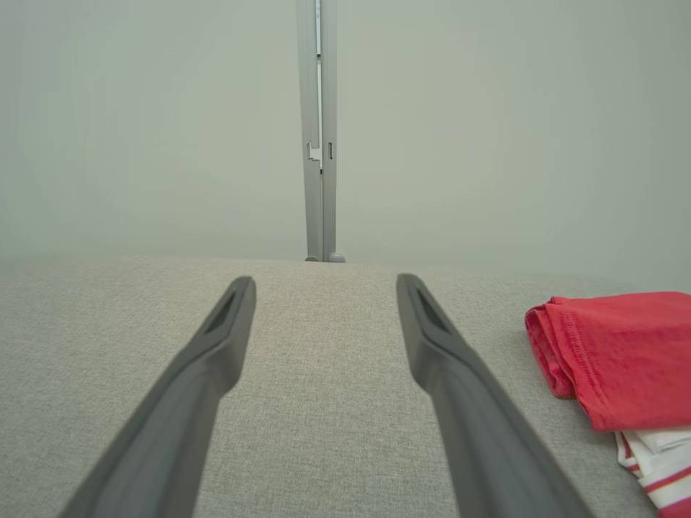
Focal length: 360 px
Q1. Which of these is closer to the viewer: the point at (403, 157) or the point at (414, 447)?
A1. The point at (414, 447).

Q2. quick check: the garment at (659, 360) or the point at (132, 126) closer to cam?
A2. The garment at (659, 360).

Q3. How far from the point at (312, 431) is the garment at (659, 360)? [centimetres]
A3. 25.7 cm.

